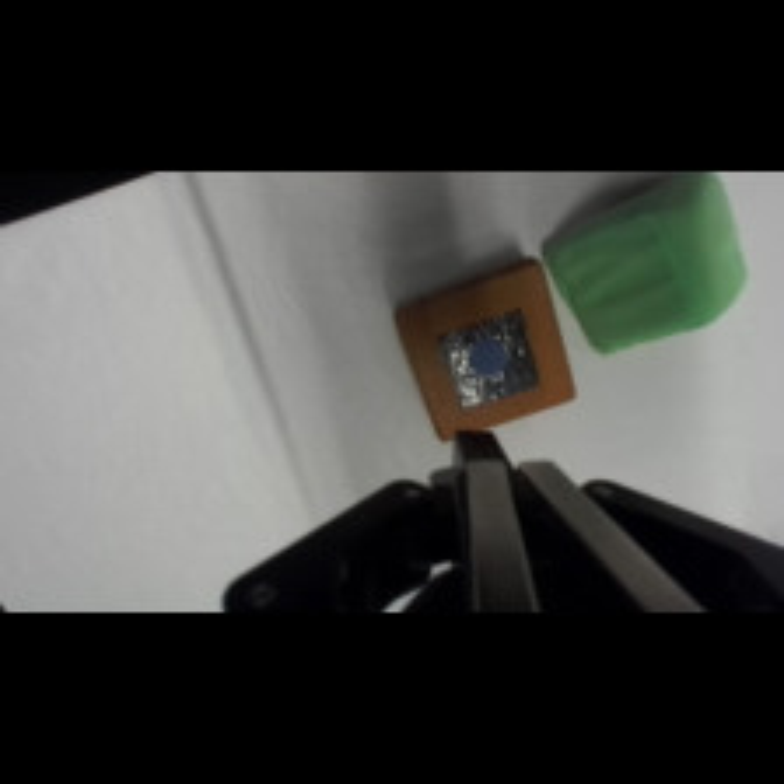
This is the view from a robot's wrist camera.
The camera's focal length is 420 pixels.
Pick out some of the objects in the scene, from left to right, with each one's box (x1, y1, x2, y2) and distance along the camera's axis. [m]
- brown wooden block: [396, 262, 574, 441]; 0.248 m
- green block: [546, 172, 746, 354]; 0.229 m

